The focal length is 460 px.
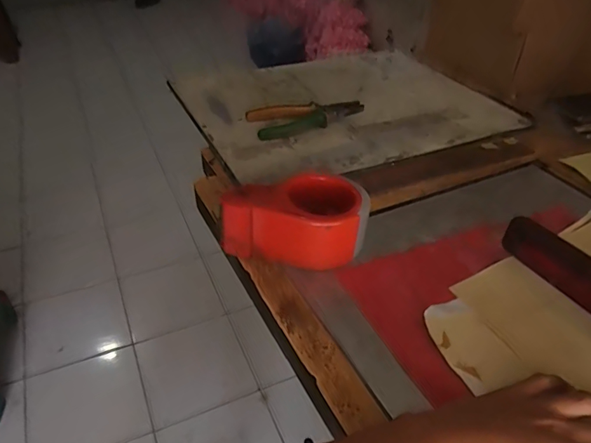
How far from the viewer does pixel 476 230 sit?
0.510 m

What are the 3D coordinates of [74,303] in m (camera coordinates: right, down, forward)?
(-0.720, 0.268, 1.512)

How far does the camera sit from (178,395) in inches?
53.80

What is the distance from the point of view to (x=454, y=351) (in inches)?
14.95

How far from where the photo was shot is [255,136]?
64.2cm

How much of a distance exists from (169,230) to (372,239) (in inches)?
52.25

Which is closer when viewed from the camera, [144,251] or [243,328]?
[243,328]

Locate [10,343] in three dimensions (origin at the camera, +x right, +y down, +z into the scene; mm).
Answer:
(-825, 352, 1343)

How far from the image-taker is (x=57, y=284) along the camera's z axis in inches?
60.38

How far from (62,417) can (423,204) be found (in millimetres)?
1239

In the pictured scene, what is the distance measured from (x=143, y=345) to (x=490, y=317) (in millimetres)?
1242

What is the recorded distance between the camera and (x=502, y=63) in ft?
2.628

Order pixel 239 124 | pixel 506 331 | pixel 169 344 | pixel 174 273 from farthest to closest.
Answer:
1. pixel 174 273
2. pixel 169 344
3. pixel 239 124
4. pixel 506 331

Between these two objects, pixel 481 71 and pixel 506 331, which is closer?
pixel 506 331

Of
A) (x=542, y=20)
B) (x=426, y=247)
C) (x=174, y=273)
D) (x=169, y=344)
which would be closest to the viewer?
(x=426, y=247)

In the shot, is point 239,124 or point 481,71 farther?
point 481,71

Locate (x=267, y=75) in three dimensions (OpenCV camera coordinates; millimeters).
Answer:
(-49, -252, 802)

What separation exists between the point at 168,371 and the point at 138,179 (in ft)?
2.354

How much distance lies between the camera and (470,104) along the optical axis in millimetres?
751

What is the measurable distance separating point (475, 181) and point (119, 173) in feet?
4.727

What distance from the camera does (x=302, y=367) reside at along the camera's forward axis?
14.83 inches

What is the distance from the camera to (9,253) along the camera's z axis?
1.588 metres

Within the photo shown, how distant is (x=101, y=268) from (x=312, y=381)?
143.0 cm
